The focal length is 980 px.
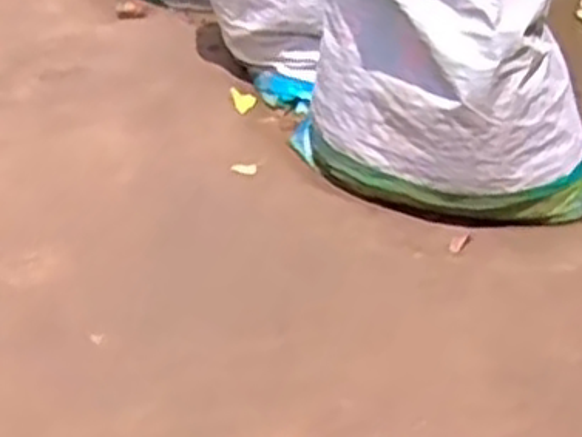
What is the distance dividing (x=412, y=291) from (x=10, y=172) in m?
0.607

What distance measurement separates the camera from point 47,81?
67.78 inches

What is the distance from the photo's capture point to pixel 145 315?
1.244 meters

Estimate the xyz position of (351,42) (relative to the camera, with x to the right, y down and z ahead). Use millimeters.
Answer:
(83, -242, 1337)

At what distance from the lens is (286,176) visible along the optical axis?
153.1 centimetres

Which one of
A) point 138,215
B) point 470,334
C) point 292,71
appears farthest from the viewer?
point 292,71

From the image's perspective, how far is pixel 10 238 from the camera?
134.6 cm

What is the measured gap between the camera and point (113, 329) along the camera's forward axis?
4.001 ft

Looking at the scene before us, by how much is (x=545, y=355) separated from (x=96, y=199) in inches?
26.53

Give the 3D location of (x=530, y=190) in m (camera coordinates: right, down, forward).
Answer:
(0.337, -0.039, 1.349)

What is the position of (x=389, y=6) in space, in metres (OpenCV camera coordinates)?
(0.123, -0.264, 1.206)

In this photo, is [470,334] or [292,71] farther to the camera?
[292,71]

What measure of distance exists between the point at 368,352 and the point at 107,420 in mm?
314

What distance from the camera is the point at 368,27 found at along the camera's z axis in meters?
1.278

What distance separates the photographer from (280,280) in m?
1.303

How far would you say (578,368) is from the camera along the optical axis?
3.783 feet

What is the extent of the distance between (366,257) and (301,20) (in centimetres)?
44.5

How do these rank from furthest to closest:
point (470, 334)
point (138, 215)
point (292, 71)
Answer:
point (292, 71) > point (138, 215) > point (470, 334)

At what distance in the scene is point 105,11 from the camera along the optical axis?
1954mm

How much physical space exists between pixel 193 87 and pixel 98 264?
0.485 metres

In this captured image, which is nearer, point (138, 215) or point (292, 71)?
point (138, 215)

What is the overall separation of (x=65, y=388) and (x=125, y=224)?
1.100 feet

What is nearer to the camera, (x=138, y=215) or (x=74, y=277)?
(x=74, y=277)
